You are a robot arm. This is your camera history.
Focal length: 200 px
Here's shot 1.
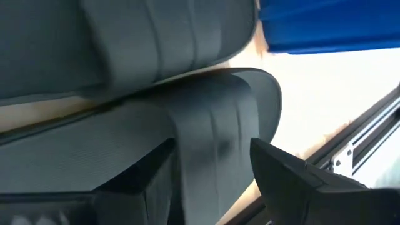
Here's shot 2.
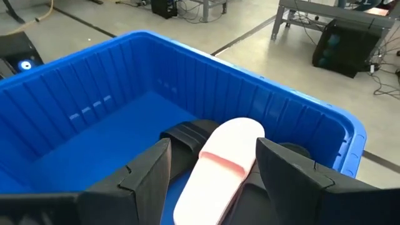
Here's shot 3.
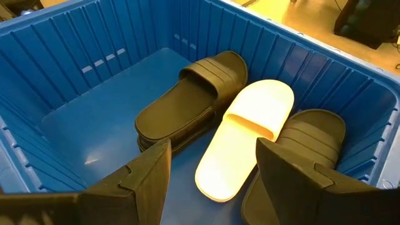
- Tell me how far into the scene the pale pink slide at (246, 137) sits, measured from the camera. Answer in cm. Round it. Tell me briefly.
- 35 centimeters, roughly.
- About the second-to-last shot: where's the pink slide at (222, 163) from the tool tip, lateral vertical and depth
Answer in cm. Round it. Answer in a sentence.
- Shift 3 centimeters right, 16 centimeters down and 22 centimeters forward.
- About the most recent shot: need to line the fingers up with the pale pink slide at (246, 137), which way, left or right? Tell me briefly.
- Right, judging by the image.
